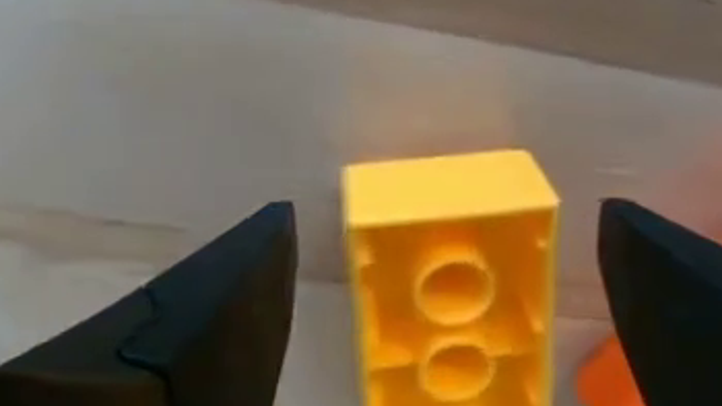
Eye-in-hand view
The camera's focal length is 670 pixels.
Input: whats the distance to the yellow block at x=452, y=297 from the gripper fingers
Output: 1.2 cm
